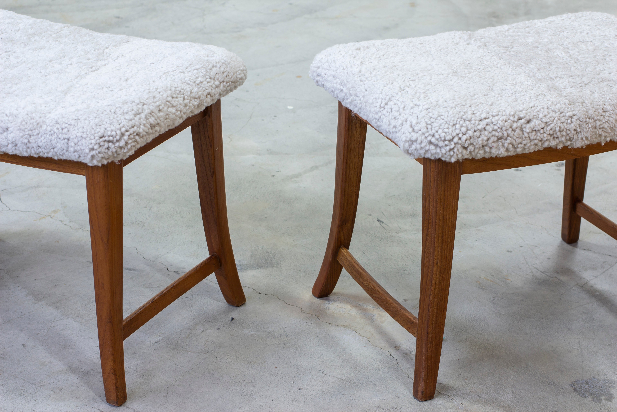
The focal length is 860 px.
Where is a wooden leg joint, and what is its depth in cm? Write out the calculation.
Position in the image: (169, 295)
Edges: (122, 331), (217, 258)
Size in pixels = sqrt((217 - 122)**2 + (331 - 258)**2) = 120 px
Physical size ~ 19.2 cm
Distance from the camera = focal length * physical size / size in pixels = 860 * 19.2 / 120 = 137.6 cm
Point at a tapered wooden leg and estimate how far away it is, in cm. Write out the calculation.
Position in the image: (108, 272)
Edges: (102, 166), (113, 403)
Size in pixels = sqrt((113 - 102)**2 + (403 - 166)**2) = 237 px
Physical size ~ 33.2 cm
Distance from the camera = focal length * physical size / size in pixels = 860 * 33.2 / 237 = 120.5 cm
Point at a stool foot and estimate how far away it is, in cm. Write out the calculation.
Position in the image: (435, 268)
Edges: (424, 400), (443, 160)
Size in pixels = sqrt((443 - 424)**2 + (400 - 160)**2) = 241 px
Physical size ~ 33.7 cm
Distance from the camera = focal length * physical size / size in pixels = 860 * 33.7 / 241 = 120.3 cm
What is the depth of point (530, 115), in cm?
109.8
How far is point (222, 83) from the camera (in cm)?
127.0
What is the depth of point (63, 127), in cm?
110.1
